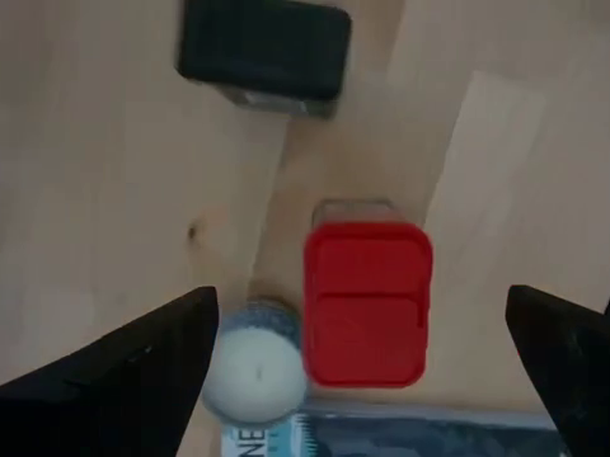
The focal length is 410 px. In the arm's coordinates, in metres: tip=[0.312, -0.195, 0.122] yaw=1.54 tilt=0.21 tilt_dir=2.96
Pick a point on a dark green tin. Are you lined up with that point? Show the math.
Dark green tin: pixel (266, 47)
Going straight down, the gripper lands at: (352, 270)
Error right in the picture ~ -0.029 m
Error up in the picture ~ 0.076 m
Picture right, in the arm's axes = (cos(yaw), sin(yaw)) = (cos(1.54), sin(1.54)) = (0.031, 1.000)
Picture up, in the arm's axes = (-sin(yaw), cos(yaw)) = (-1.000, 0.031)
Move = error right * picture right + error up * picture up = -0.029 * (0.031, 1.000) + 0.076 * (-1.000, 0.031) = (-0.077, -0.027) m
Target = tip + move = (0.312, -0.195) + (-0.077, -0.027) = (0.235, -0.222) m
Distance to move = sqrt((-0.077)**2 + (-0.027)**2) = 0.082 m
Lined up (within 0.02 m)? 0.082 >= 0.02, so no
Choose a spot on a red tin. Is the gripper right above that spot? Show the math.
Red tin: pixel (367, 302)
Going straight down, the gripper lands at: (352, 270)
Error right in the picture ~ 0.006 m
Error up in the picture ~ -0.012 m
Picture right, in the arm's axes = (cos(yaw), sin(yaw)) = (cos(1.54), sin(1.54)) = (0.031, 1.000)
Picture up, in the arm's axes = (-sin(yaw), cos(yaw)) = (-1.000, 0.031)
Move = error right * picture right + error up * picture up = 0.006 * (0.031, 1.000) + (-0.012) * (-1.000, 0.031) = (0.012, 0.006) m
Target = tip + move = (0.312, -0.195) + (0.012, 0.006) = (0.324, -0.189) m
Distance to move = sqrt(0.012**2 + 0.006**2) = 0.013 m
Lined up (within 0.02 m)? 0.013 < 0.02, so yes
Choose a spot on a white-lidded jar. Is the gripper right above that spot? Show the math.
White-lidded jar: pixel (256, 372)
Going straight down, the gripper lands at: (352, 270)
Error right in the picture ~ -0.043 m
Error up in the picture ~ -0.064 m
Picture right, in the arm's axes = (cos(yaw), sin(yaw)) = (cos(1.54), sin(1.54)) = (0.031, 1.000)
Picture up, in the arm's axes = (-sin(yaw), cos(yaw)) = (-1.000, 0.031)
Move = error right * picture right + error up * picture up = -0.043 * (0.031, 1.000) + (-0.064) * (-1.000, 0.031) = (0.063, -0.045) m
Target = tip + move = (0.312, -0.195) + (0.063, -0.045) = (0.375, -0.240) m
Distance to move = sqrt(0.063**2 + (-0.045)**2) = 0.077 m
Lined up (within 0.02 m)? 0.077 >= 0.02, so no
